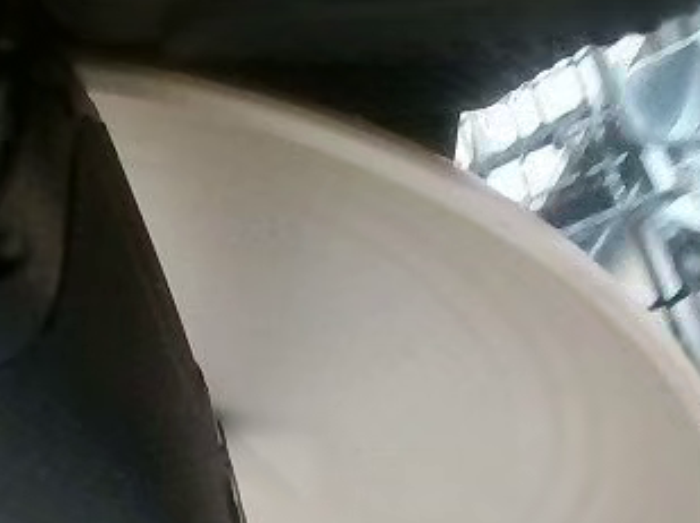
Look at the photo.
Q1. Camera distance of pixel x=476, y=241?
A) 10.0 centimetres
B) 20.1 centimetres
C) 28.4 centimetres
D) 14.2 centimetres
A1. A)

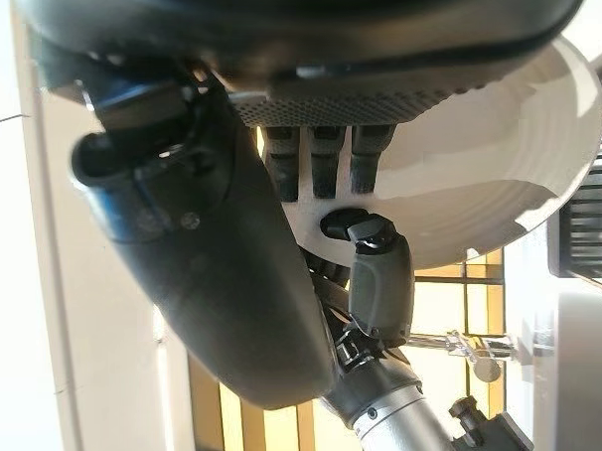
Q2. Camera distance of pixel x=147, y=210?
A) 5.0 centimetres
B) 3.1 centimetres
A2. A)

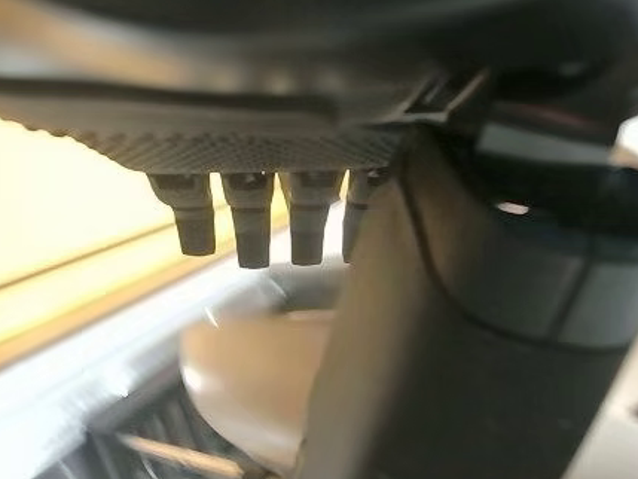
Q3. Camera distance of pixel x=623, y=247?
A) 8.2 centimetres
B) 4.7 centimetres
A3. B)

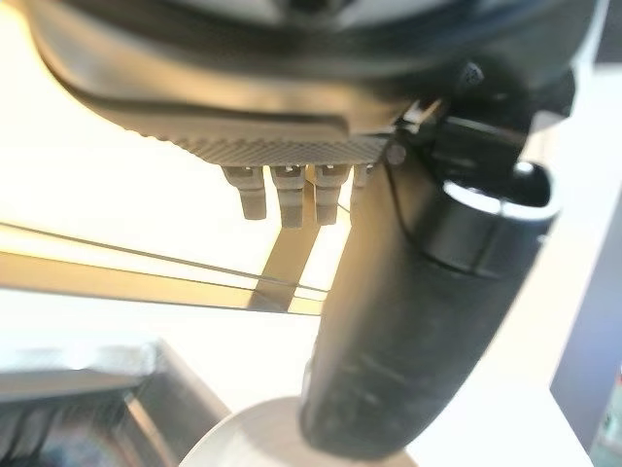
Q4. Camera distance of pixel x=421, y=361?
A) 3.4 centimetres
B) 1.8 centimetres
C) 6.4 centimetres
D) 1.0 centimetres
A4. C)

